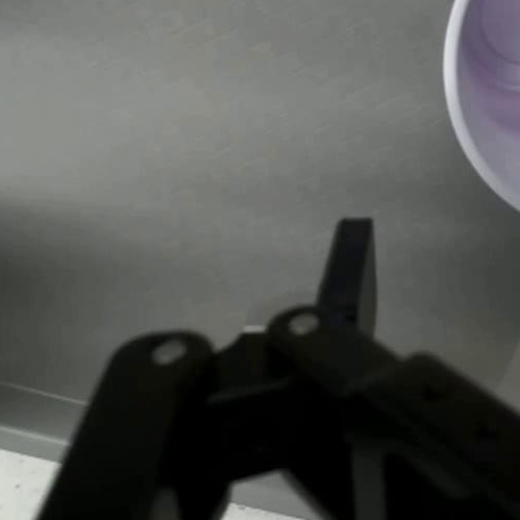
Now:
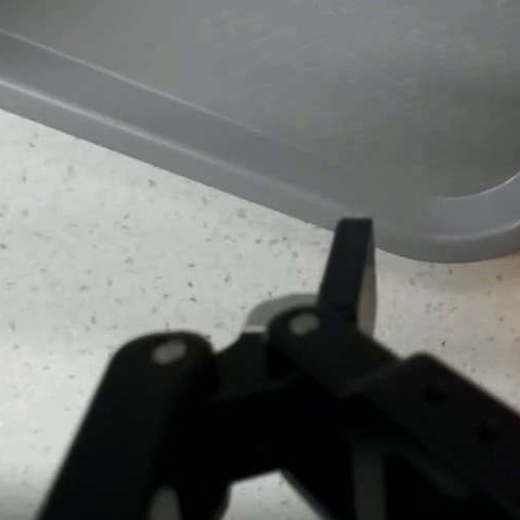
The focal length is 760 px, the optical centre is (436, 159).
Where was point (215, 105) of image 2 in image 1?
hidden
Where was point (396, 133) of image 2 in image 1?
hidden
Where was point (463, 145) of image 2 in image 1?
hidden
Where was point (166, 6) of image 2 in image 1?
hidden
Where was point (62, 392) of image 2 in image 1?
out of view
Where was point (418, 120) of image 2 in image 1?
hidden
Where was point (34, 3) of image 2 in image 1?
[73, 372]
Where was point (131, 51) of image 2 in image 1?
hidden
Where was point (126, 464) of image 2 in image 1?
on the gripper
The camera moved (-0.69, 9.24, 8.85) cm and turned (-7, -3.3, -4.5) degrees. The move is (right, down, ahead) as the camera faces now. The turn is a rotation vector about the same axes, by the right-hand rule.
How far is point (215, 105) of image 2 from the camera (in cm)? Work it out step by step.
Match in image 1: hidden, so can't triangulate
Estimated depth ≈ 27.4 cm
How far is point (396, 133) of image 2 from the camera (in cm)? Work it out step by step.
Match in image 1: hidden, so can't triangulate
Estimated depth ≈ 28.0 cm
